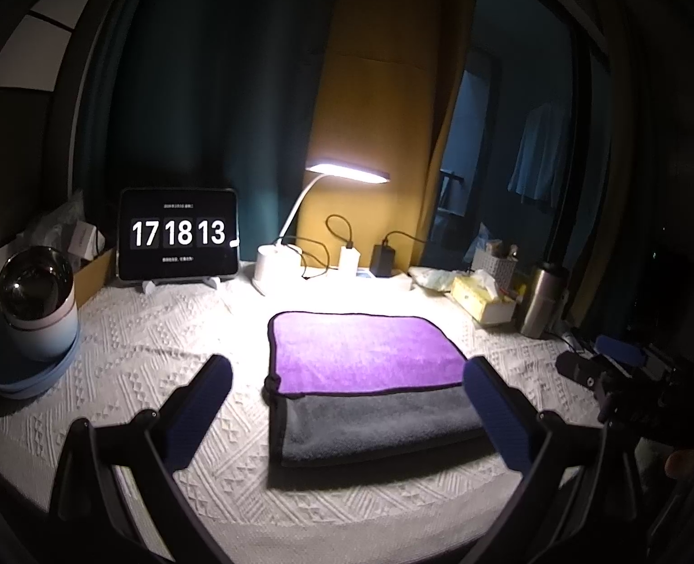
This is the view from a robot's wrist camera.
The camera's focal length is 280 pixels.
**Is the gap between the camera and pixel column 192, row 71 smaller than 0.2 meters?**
nope

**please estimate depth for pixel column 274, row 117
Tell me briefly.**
Depth: 0.483 meters.

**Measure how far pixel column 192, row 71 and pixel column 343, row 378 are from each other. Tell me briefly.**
Just about 0.639 meters.

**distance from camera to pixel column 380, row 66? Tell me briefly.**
Estimated at 0.445 meters.

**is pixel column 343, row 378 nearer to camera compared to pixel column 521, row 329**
yep

